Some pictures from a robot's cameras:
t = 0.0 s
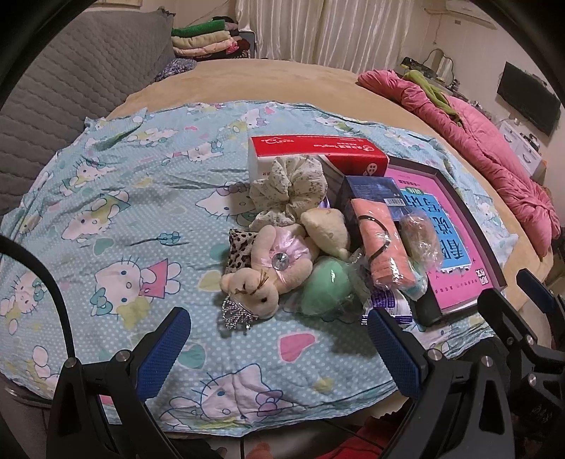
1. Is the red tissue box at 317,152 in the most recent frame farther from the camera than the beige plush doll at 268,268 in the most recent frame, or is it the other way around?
The red tissue box sits farther back.
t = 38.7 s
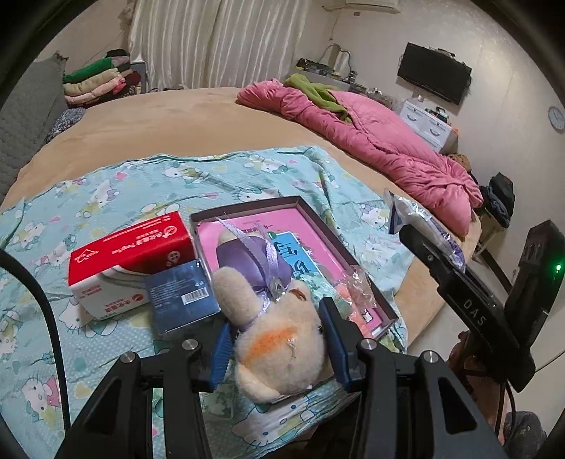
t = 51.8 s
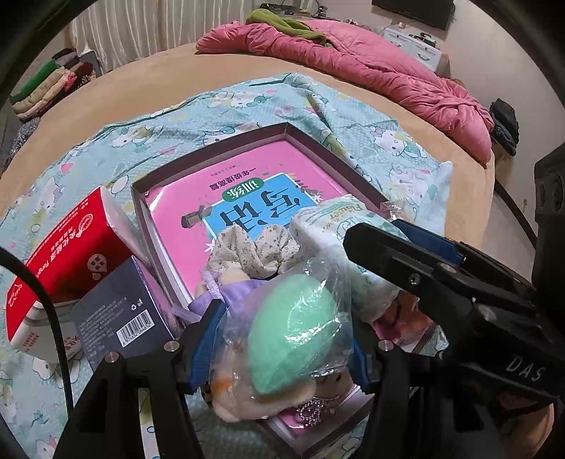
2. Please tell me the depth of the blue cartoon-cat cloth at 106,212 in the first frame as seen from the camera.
Depth: 9.7 inches.
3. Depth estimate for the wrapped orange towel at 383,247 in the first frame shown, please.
About 6.5 inches from the camera.
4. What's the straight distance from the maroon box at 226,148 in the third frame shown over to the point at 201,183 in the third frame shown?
That's roughly 2.3 inches.
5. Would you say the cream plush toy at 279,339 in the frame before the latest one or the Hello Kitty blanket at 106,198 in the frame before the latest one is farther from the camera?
Probably the Hello Kitty blanket.
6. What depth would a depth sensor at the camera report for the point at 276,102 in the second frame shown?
Roughly 35.0 inches.
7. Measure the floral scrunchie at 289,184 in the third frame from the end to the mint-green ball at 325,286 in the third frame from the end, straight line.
About 4.1 inches, straight-line.
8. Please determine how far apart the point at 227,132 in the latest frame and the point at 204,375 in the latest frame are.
Approximately 13.3 inches.
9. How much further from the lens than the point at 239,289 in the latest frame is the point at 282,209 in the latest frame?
I'd say 3.9 inches.
